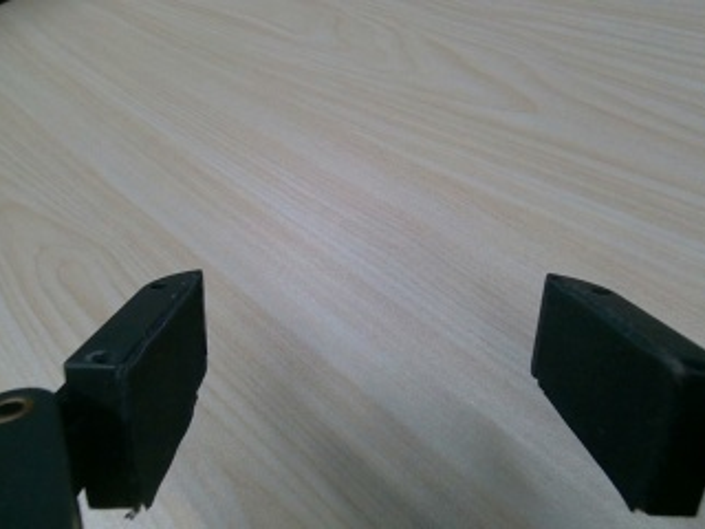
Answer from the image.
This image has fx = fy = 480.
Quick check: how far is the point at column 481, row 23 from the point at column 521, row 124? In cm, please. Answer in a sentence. Measured in 3D, the distance from the point at column 481, row 23 to the point at column 521, row 124 is 7.6 centimeters.
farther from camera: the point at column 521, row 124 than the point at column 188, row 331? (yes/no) Yes
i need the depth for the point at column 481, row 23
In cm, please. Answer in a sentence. The z-distance from the camera to the point at column 481, row 23 is 23.3 centimeters.
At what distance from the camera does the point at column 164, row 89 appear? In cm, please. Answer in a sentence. The camera is separated from the point at column 164, row 89 by 22.8 centimeters.
